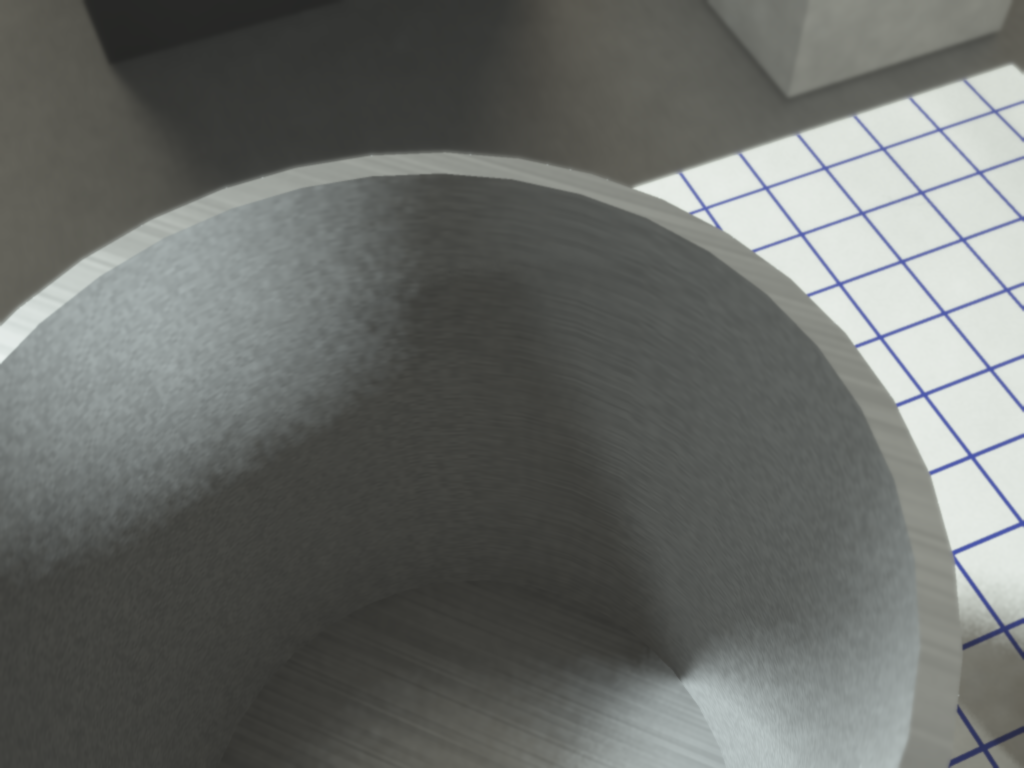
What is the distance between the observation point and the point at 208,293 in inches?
4.54

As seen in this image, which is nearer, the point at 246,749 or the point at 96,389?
the point at 96,389

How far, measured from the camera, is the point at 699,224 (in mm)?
106

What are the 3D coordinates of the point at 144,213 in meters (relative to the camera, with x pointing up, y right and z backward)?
(0.190, -0.409, -1.236)

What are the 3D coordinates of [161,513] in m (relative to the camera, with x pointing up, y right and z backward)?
(-0.015, -0.042, -0.132)

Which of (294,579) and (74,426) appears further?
(294,579)

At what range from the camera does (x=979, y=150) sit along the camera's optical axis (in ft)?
0.819

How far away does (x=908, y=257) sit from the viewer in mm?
232

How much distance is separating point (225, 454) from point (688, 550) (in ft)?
0.200

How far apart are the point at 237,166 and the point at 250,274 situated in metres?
1.216

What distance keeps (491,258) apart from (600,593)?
7.8cm

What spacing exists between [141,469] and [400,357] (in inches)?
1.29

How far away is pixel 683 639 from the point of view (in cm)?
16.7

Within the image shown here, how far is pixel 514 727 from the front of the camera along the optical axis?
175 millimetres

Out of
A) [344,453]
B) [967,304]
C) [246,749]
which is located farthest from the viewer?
[967,304]

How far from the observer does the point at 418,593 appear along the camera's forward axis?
188mm

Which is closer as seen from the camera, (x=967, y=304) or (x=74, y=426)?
(x=74, y=426)

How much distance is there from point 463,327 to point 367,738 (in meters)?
0.078

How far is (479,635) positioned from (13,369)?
102 millimetres

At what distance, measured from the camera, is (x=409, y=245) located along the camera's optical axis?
119 millimetres

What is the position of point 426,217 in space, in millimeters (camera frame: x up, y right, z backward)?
(17, -9, -116)

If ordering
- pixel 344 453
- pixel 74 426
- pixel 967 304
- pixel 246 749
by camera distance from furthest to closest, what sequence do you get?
1. pixel 967 304
2. pixel 246 749
3. pixel 344 453
4. pixel 74 426

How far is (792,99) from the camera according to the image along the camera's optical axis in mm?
1310
